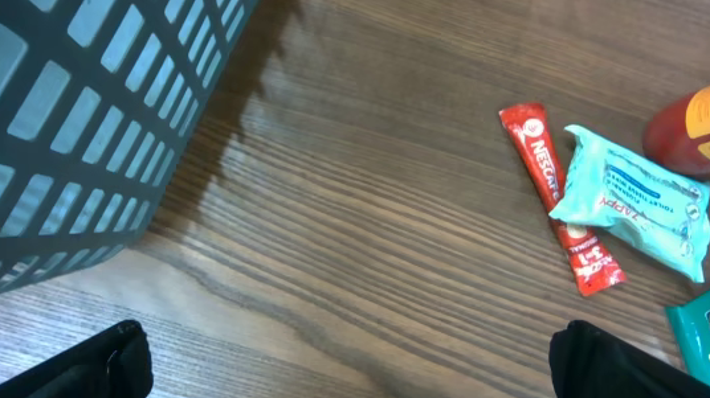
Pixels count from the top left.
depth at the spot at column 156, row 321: 30.8cm
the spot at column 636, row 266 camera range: 32.8cm
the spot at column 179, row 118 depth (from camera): 28.1cm
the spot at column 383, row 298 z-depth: 31.7cm
